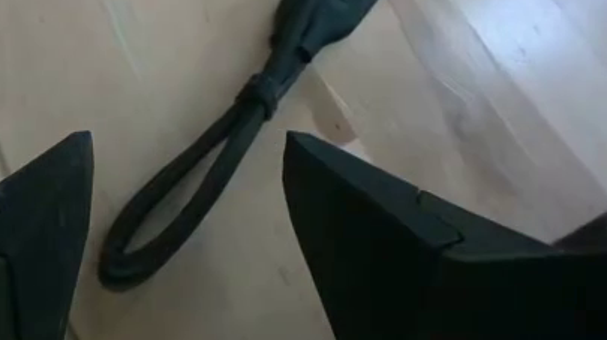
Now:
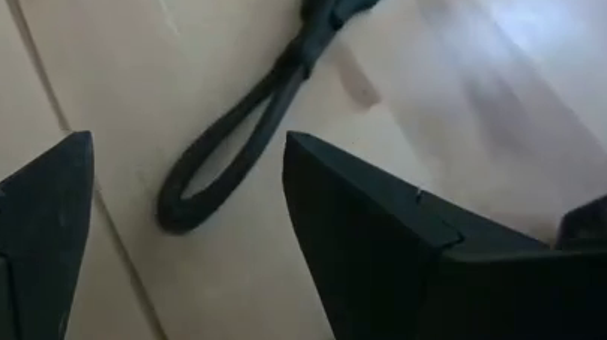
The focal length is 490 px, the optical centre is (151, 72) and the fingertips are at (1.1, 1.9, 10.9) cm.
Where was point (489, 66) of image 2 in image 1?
[477, 96]
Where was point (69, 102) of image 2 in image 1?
[11, 143]
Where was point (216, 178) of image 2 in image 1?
[169, 224]
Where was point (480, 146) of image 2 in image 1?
[465, 185]
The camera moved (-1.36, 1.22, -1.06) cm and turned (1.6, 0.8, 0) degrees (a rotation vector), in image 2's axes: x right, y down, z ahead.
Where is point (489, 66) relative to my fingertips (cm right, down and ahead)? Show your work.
In image 1: (477, 96)
Lens distortion: small
Corrected for the turn = (477, 96) rotated by (-1.6, -0.8, 0) degrees = (468, 109)
Parallax in y = 109 − 66 = 43 px
Pixels from centre = 109 − 72 = 37 px
Depth = (focal length × move down − pixels from centre × move ahead) ÷ parallax = (490 × 1.22 − 37 × (-1.06)) ÷ 43 = (597.8 − (-39.22)) ÷ 43 = 637.02 ÷ 43 = 14.8 cm
Right of the camera = (x − centre x) × depth ÷ focal length = (489 − 151) × 14.8 ÷ 490 = 10.2 cm
Down from the camera = (y − centre y) × depth ÷ focal length = (66 − 72) × 14.8 ÷ 490 = -0.2 cm
Offset = (right, down, depth) − fingertips = (10.2, -0.2, 14.8) − (1.1, 1.9, 10.9) = (9.1, -2.1, 3.9) cm
If I closed now, would that point be between the fingertips? no
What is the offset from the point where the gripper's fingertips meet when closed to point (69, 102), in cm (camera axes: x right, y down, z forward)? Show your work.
In image 1: (11, 143)
Lens distortion: small
Corrected for the turn = (11, 143) rotated by (-1.6, -0.8, 0) degrees = (3, 157)
Parallax in x = 3 − 69 = -66 px
Pixels from centre = 3 − 151 = -148 px
Depth = (focal length × move right − pixels from centre × move ahead) ÷ parallax = (490 × (-1.36) − (-148) × (-1.06)) ÷ (-66) = (-666.4 − 156.88) ÷ (-66) = -823.28 ÷ (-66) = 12.5 cm
Right of the camera = (x − centre x) × depth ÷ focal length = (69 − 151) × 12.5 ÷ 490 = -2.1 cm
Down from the camera = (y − centre y) × depth ÷ focal length = (102 − 72) × 12.5 ÷ 490 = 0.8 cm
Offset = (right, down, depth) − fingertips = (-2.1, 0.8, 12.5) − (1.1, 1.9, 10.9) = (-3.2, -1.1, 1.6) cm
If I closed now, would that point be between the fingertips? no
